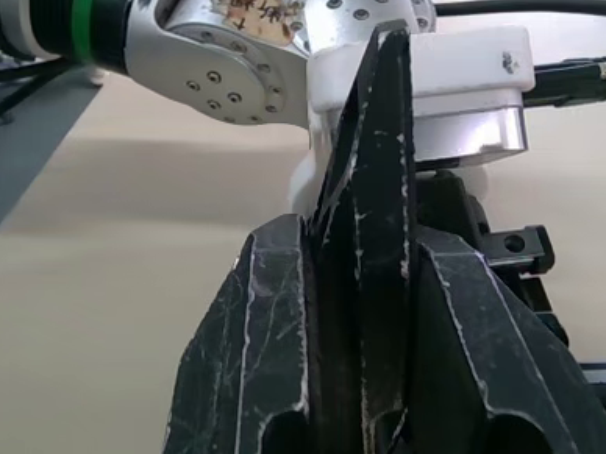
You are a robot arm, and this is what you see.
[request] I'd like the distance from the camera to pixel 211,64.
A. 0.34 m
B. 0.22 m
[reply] B
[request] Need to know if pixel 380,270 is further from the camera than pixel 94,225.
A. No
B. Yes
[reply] A
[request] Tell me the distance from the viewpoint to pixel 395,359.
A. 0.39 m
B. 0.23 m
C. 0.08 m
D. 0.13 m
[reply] C
